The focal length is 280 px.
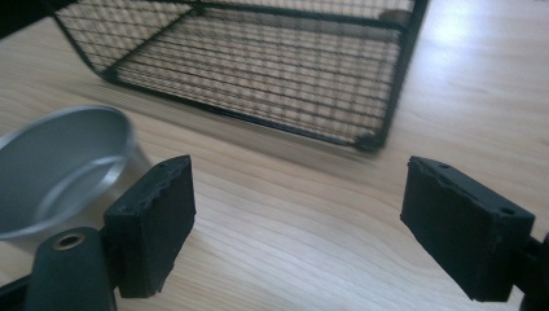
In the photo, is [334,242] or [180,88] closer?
[334,242]

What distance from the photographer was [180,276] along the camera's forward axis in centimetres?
17.3

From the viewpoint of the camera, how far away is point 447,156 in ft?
0.701

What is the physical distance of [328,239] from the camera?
0.180 m

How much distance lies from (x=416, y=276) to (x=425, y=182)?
0.106 m

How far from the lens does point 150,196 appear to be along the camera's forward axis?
0.226ft

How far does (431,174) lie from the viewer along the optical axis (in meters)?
0.081

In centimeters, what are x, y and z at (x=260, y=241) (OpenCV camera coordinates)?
(-0.9, 5.6, 18.4)

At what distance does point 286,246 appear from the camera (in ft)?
0.589

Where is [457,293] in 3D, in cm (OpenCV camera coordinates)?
(10.1, 7.6, 15.3)

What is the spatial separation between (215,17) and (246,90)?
193 mm

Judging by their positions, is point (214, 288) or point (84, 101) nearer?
point (214, 288)

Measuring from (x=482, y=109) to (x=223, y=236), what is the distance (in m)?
0.240

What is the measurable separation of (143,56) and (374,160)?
1.017 ft

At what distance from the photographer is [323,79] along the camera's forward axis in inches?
11.34

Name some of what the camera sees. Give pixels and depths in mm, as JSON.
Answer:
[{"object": "basket", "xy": [272, 71], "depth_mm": 306}]

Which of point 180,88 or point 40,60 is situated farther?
point 40,60

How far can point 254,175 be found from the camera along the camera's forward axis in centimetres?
21.9
